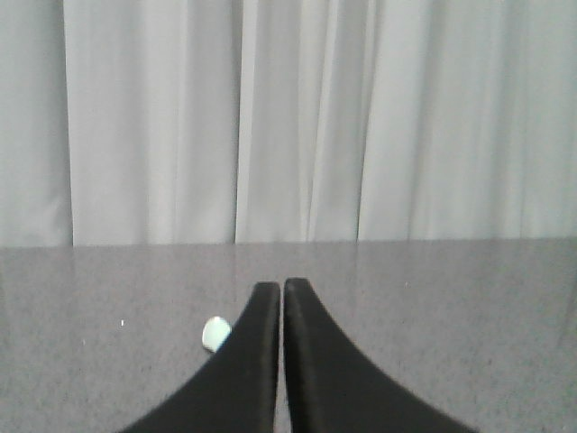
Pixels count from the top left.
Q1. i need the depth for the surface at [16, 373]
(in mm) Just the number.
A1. 417

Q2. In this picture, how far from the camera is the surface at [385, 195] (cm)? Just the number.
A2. 82.6

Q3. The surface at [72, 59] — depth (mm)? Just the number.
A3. 705

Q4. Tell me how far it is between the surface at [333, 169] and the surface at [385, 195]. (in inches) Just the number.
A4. 4.4

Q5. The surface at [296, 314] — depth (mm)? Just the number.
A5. 97

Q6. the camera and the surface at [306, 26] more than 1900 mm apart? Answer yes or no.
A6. No

